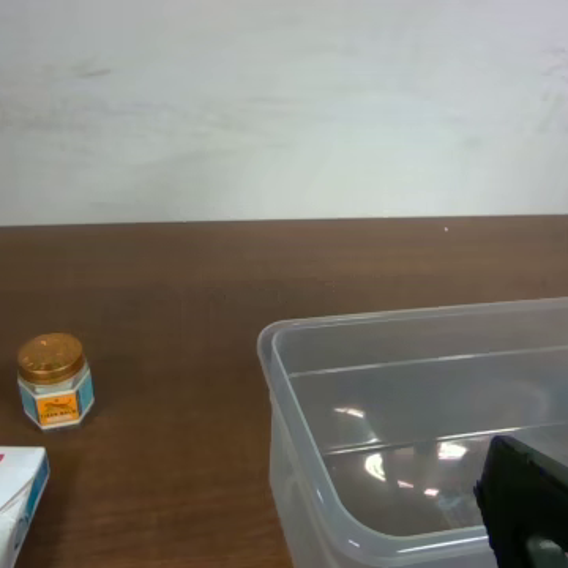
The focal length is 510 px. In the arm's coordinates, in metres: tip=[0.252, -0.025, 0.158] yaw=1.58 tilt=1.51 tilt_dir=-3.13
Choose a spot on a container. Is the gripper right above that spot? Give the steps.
Container: pixel (399, 385)
Spot straight below the gripper: below the picture
Gap right in the picture ≈ 0.098 m
Gap up in the picture ≈ 0.163 m
Picture right, in the arm's axes = (cos(yaw), sin(yaw)) = (cos(1.58), sin(1.58)) = (-0.009, 1.000)
Picture up, in the arm's axes = (-sin(yaw), cos(yaw)) = (-1.000, -0.009)
Move = gap right · picture right + gap up · picture up = 0.098 · (-0.009, 1.000) + 0.163 · (-1.000, -0.009) = (-0.164, 0.097) m
Target = tip + move = (0.252, -0.025) + (-0.164, 0.097) = (0.088, 0.072) m
Length of the move = √((-0.164)² + 0.097²) = 0.191 m
Lined up (within 0.02 m)? 0.191 ≥ 0.02, so no
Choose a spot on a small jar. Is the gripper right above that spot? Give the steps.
Small jar: pixel (56, 381)
Spot straight below the gripper: below the picture
Gap right in the picture ≈ -0.104 m
Gap up in the picture ≈ 0.170 m
Picture right, in the arm's axes = (cos(yaw), sin(yaw)) = (cos(1.58), sin(1.58)) = (-0.009, 1.000)
Picture up, in the arm's axes = (-sin(yaw), cos(yaw)) = (-1.000, -0.009)
Move = gap right · picture right + gap up · picture up = -0.104 · (-0.009, 1.000) + 0.170 · (-1.000, -0.009) = (-0.169, -0.106) m
Target = tip + move = (0.252, -0.025) + (-0.169, -0.106) = (0.083, -0.131) m
Length of the move = √((-0.169)² + (-0.106)²) = 0.199 m
Lined up (within 0.02 m)? 0.199 ≥ 0.02, so no
